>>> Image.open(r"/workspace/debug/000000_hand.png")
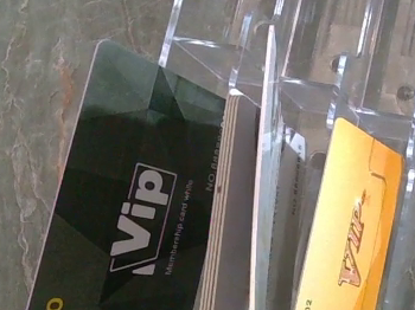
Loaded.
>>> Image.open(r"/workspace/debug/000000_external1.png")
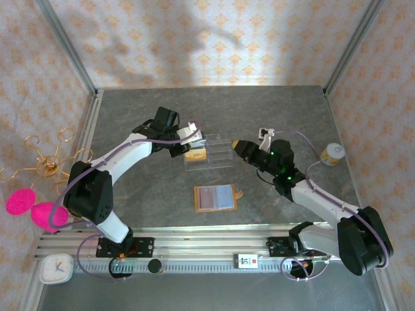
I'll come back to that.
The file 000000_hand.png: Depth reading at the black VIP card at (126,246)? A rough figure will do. 13 cm
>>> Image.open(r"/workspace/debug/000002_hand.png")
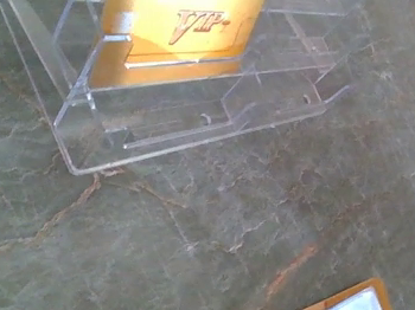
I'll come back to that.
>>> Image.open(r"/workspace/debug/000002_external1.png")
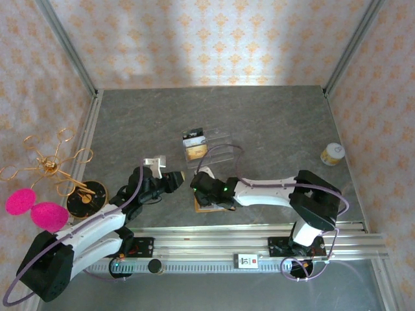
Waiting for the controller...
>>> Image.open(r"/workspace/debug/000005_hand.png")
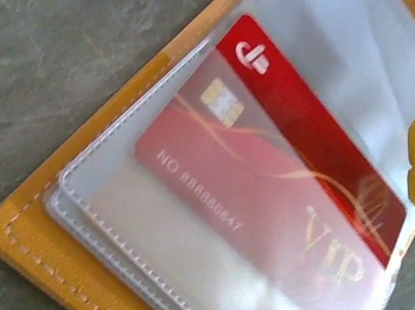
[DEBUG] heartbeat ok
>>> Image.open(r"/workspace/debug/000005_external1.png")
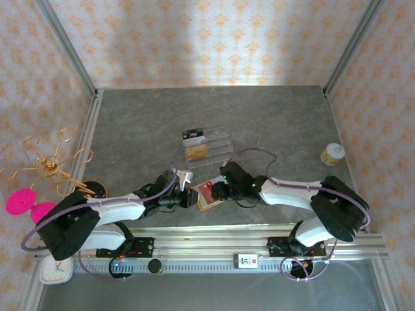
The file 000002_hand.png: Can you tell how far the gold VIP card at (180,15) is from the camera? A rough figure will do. 19 cm
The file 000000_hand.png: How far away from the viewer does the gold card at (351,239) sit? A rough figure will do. 15 cm
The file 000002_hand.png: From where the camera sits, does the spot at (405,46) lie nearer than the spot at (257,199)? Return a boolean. False
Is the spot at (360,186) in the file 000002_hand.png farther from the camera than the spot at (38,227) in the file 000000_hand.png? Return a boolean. True
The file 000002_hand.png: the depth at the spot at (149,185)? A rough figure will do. 21 cm
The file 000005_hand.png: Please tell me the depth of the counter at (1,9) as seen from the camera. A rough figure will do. 10 cm
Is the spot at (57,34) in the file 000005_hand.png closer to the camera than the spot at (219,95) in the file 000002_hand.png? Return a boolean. True
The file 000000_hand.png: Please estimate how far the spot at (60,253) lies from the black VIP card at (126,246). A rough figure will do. 2 cm
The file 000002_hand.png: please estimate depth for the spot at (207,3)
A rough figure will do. 19 cm
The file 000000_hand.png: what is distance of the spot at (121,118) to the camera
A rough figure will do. 12 cm
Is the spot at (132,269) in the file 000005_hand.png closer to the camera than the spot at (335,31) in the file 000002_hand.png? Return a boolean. True
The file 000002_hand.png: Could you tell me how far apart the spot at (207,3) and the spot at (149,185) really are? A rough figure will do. 8 cm
